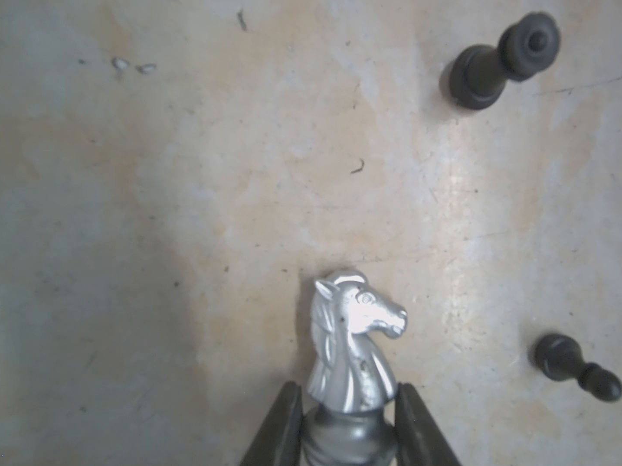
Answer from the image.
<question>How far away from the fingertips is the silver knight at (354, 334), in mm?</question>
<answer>25 millimeters</answer>
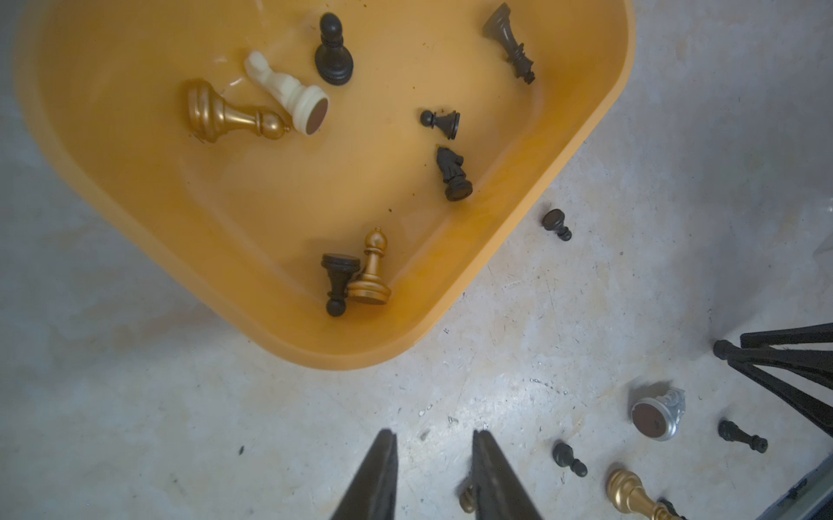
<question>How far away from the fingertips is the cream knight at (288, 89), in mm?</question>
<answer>162 millimeters</answer>
